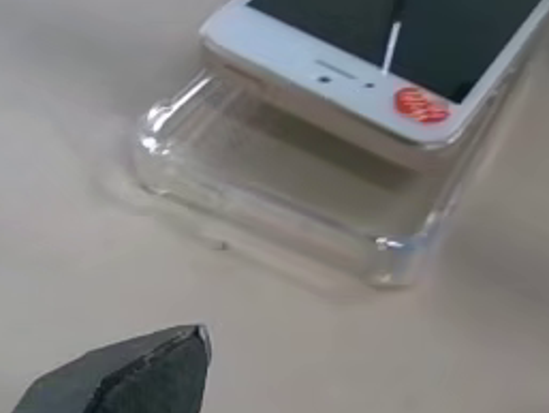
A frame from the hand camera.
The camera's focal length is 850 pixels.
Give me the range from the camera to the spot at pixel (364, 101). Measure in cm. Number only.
16
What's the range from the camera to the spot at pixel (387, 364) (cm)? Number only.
13
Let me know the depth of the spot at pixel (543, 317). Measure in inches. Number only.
6
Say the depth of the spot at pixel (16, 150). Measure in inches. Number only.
6
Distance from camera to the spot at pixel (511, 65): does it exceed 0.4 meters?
no
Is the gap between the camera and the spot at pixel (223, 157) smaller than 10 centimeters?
no
